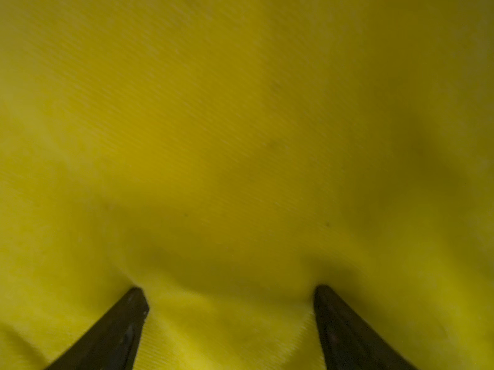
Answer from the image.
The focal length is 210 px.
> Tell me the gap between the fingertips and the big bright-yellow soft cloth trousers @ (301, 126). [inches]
3.1 inches.
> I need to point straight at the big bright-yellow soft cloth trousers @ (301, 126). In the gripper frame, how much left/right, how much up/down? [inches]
Right 1.2 inches, up 2.8 inches.
